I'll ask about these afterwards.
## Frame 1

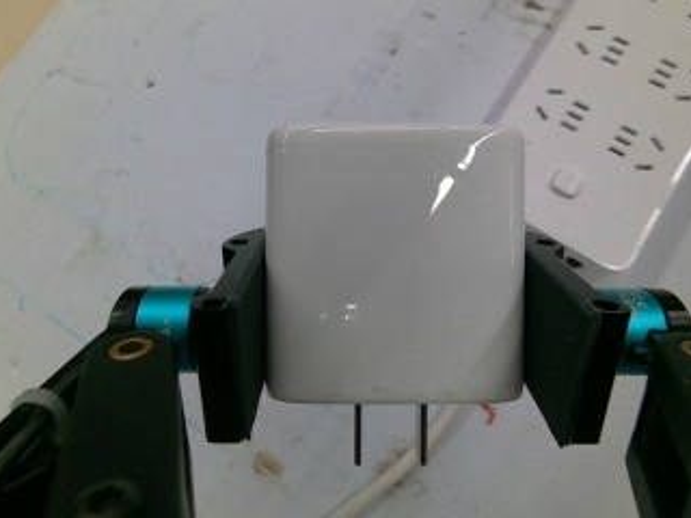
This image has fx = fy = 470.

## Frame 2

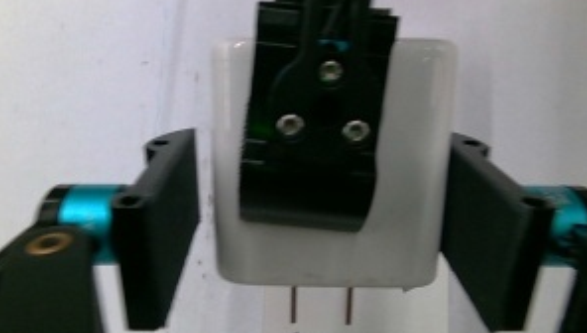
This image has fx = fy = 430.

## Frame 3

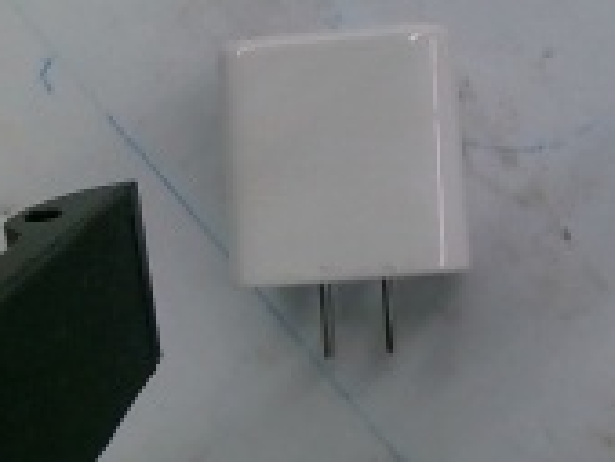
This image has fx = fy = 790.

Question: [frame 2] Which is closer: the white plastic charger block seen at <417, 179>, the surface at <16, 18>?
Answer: The white plastic charger block seen at <417, 179> is closest.

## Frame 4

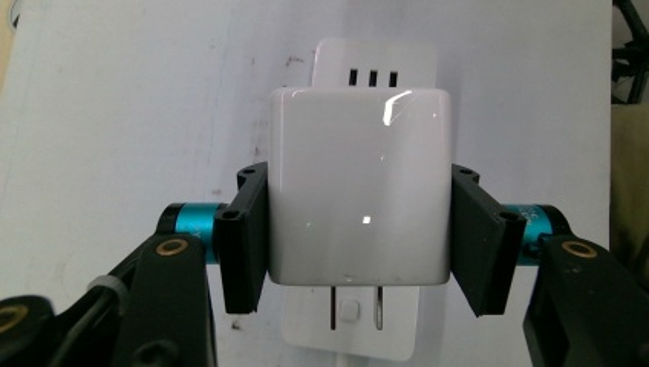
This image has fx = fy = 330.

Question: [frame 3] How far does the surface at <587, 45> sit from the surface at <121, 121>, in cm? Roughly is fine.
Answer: ~11 cm

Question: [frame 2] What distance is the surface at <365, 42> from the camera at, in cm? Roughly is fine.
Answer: The camera is 8 cm from the surface at <365, 42>.

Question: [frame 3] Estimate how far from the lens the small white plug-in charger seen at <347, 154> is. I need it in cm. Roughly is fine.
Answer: Looks like 15 cm.

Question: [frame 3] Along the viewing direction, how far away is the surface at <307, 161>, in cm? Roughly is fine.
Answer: 15 cm from the camera.

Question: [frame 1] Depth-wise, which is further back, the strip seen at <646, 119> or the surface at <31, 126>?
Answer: I think the surface at <31, 126>.

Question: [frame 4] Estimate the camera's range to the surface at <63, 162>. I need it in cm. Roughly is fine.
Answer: It's 28 cm away.

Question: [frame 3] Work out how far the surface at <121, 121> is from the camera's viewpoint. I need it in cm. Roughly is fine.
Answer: It's about 19 cm away.

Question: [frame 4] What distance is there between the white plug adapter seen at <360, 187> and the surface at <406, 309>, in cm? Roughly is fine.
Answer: Around 16 cm.

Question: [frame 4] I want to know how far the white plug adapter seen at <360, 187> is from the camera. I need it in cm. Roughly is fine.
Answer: 8 cm.

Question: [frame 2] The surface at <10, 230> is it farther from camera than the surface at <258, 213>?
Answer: Yes

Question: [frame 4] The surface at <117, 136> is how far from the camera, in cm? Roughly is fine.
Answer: 28 cm from the camera.

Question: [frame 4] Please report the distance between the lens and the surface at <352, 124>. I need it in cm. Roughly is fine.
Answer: Roughly 8 cm.

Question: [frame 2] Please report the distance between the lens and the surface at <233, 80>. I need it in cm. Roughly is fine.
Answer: Around 9 cm.

